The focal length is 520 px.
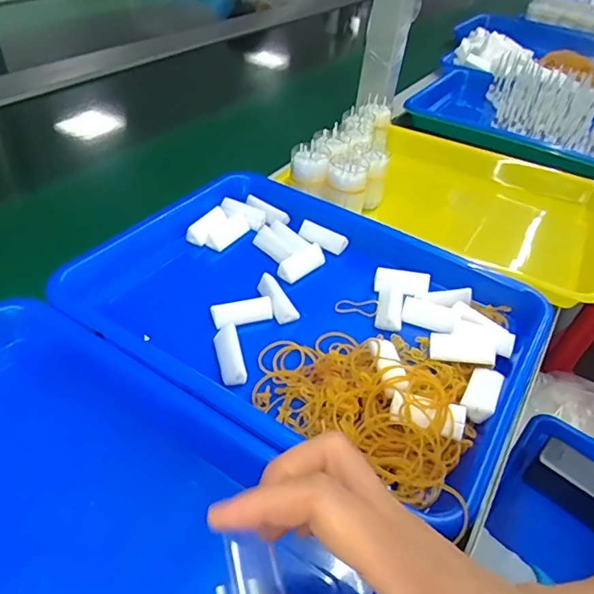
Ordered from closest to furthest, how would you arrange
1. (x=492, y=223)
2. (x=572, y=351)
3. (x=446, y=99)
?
(x=492, y=223)
(x=446, y=99)
(x=572, y=351)

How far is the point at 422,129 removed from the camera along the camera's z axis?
0.74 m

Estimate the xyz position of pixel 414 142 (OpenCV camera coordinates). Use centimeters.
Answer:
(14.7, -19.4, 65.0)

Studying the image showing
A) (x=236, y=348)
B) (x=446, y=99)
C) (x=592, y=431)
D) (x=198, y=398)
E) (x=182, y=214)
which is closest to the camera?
(x=198, y=398)

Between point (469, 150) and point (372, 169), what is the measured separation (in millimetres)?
180

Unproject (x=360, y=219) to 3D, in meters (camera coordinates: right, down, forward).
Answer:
(0.058, -0.071, 0.475)

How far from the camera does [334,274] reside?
1.502 ft

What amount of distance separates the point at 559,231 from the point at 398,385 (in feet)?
1.38

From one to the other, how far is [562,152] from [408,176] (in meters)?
0.20

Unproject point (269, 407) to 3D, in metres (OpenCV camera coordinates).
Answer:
(-0.018, 0.073, 0.342)

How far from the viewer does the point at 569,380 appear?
1.11 metres

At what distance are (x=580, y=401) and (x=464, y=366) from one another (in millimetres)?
806

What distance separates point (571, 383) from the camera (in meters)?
1.09

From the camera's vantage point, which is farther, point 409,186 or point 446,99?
point 446,99

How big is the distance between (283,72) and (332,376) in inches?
103.61

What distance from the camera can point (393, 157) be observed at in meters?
0.67

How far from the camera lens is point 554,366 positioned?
1.23 m

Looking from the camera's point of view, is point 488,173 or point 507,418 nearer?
point 507,418

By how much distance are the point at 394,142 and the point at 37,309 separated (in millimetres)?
472

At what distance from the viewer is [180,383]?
32.5cm

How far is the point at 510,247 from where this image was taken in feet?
2.39

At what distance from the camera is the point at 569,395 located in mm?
1038

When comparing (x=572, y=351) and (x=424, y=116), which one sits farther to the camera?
(x=572, y=351)
